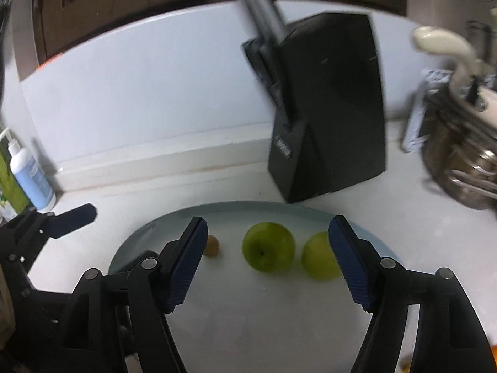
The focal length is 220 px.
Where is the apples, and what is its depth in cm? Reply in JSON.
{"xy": [269, 251], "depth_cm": 18.0}
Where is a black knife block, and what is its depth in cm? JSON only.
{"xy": [329, 116], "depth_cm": 21.8}
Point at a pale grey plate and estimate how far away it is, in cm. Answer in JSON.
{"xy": [229, 308], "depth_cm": 17.4}
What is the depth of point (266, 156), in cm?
35.8
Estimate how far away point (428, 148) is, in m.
0.323
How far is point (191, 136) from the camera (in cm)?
32.6
